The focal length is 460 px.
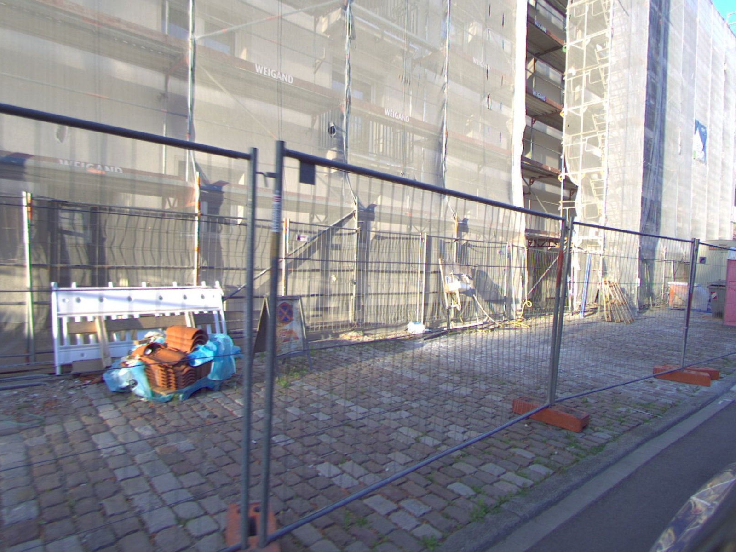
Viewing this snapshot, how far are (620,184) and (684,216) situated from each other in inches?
466

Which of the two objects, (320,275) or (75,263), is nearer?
(75,263)

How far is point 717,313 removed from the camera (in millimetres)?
17194

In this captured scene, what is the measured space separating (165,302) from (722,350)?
10.3 m

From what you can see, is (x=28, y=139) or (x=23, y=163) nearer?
(x=23, y=163)

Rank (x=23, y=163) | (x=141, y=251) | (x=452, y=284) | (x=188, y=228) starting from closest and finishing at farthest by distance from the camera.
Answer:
(x=23, y=163) → (x=141, y=251) → (x=188, y=228) → (x=452, y=284)

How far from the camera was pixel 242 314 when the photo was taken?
694 cm

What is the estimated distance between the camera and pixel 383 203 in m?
9.43

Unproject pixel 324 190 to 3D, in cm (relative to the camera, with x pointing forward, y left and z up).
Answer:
(1019, 99, 185)

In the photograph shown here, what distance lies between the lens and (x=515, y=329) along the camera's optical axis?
35.5 ft

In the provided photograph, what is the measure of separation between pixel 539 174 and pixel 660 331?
6.13m

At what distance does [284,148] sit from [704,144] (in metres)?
30.8

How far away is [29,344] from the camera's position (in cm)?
568

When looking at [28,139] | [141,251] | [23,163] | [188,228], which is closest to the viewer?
[23,163]

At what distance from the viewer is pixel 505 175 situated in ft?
49.8

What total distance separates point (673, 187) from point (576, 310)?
11.3 meters

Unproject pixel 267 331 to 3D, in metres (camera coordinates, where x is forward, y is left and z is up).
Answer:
(5.82, 1.31, -0.69)

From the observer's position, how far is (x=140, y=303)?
19.1ft

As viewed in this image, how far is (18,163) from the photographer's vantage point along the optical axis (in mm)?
5120

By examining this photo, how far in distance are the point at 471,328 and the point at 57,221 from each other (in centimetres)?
816

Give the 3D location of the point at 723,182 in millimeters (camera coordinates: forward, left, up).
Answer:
(28870, -21297, 5430)

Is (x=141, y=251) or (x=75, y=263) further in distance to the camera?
(x=141, y=251)

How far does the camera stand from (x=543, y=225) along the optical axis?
17.1 meters
